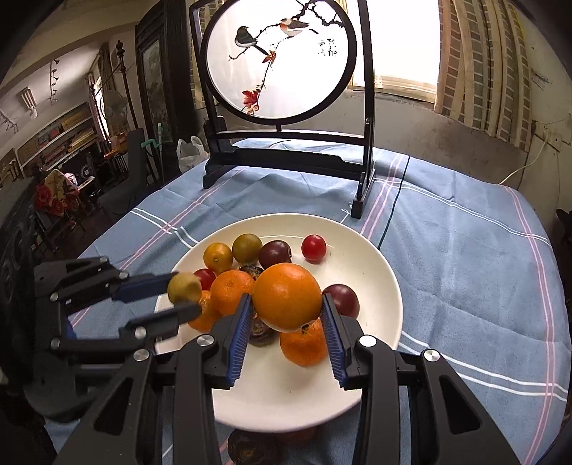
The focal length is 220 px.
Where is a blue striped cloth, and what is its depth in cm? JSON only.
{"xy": [467, 250], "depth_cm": 25.1}
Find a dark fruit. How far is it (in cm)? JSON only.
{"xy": [344, 297], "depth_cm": 18.2}
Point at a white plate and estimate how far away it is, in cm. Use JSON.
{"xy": [277, 396], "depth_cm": 15.6}
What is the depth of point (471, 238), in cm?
26.7
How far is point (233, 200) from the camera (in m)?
0.391
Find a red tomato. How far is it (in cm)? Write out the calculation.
Location: (314, 247)
Edge pixels: (304, 238), (323, 257)
Size in the image = √((323 - 304)² + (257 - 238)²) = 27 px
Physical size ≈ 3.1 cm
Distance from the camera = focal length · physical size / size in the image = 220 · 3.1 / 27 = 25.3 cm
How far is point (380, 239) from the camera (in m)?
0.294
